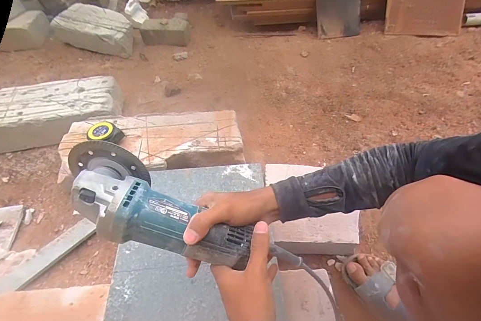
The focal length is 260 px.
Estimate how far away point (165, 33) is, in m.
1.228
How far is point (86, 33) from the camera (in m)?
1.145
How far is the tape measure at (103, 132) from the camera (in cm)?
64.7
